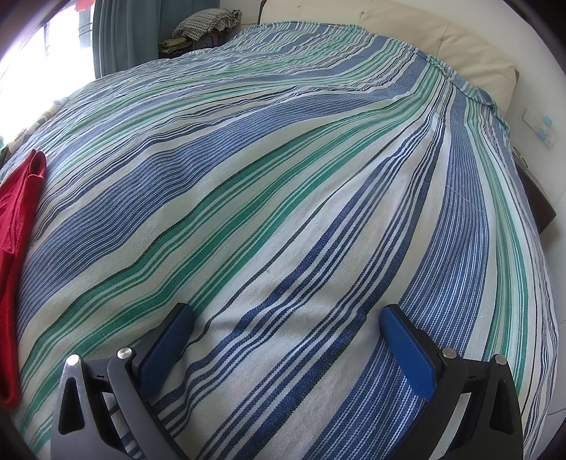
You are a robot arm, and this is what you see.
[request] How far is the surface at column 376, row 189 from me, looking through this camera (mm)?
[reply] I'd say 131 mm.
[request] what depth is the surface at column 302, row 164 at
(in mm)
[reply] Somewhere near 146 mm.
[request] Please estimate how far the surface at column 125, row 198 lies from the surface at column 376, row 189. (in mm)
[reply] Roughly 161 mm in a straight line.
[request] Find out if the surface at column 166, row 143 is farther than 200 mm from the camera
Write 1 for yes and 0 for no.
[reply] 0
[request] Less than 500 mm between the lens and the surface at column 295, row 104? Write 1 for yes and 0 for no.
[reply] 1
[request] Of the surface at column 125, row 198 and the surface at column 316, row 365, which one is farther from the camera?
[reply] I think the surface at column 125, row 198.
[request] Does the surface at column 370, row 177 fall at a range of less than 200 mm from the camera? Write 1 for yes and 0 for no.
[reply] 1
